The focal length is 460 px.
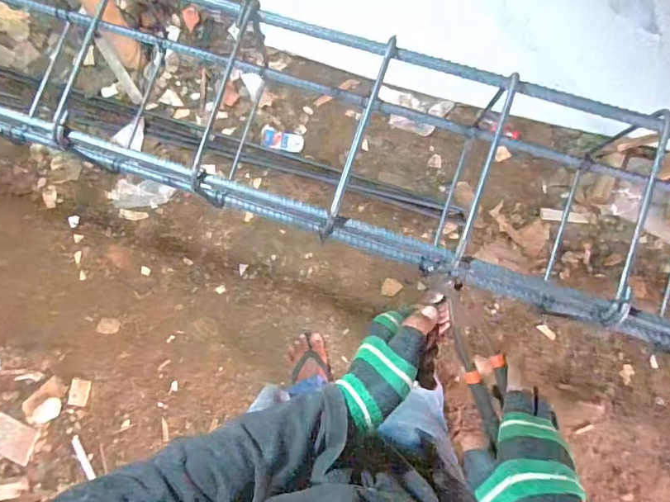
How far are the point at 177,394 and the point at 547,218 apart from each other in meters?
1.199

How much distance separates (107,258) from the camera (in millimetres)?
1356

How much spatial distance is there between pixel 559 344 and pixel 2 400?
1619 millimetres

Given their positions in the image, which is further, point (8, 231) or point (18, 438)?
point (8, 231)

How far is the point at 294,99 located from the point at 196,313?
710 mm

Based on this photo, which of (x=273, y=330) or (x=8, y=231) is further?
(x=8, y=231)

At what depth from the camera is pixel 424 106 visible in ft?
4.729

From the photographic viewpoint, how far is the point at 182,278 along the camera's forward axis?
4.471 ft

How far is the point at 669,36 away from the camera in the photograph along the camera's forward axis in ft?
4.980

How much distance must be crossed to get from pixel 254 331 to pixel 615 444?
41.56 inches

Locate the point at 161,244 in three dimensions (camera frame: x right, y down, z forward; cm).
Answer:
(-52.2, -1.9, 136.6)

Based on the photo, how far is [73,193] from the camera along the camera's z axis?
1.384 m

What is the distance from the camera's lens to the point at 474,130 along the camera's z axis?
4.706 ft

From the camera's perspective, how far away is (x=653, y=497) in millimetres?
1285

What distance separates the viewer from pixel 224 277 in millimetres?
1357

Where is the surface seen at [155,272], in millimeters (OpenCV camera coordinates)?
(-536, 65, 1358)

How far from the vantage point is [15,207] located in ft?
4.869

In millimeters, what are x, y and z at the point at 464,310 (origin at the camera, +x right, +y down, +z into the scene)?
(362, 166, 1311)

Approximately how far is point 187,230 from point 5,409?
2.435 ft

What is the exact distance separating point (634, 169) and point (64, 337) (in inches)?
68.99
